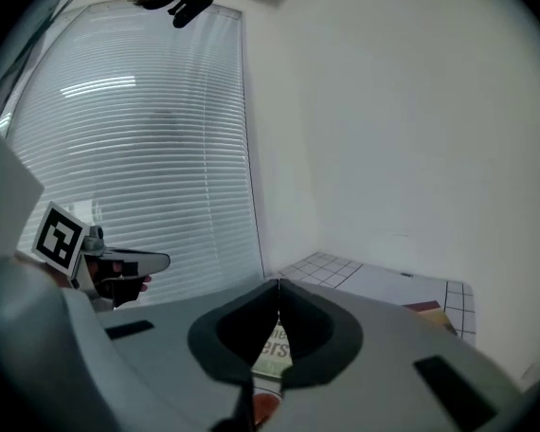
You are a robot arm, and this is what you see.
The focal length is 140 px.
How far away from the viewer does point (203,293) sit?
about 44.2 centimetres
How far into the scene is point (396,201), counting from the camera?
about 34.6 centimetres
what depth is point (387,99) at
about 28.3 centimetres
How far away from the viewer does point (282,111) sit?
about 55.5 centimetres
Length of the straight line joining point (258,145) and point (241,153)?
about 7.2 centimetres
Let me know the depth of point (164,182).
about 38.4 centimetres
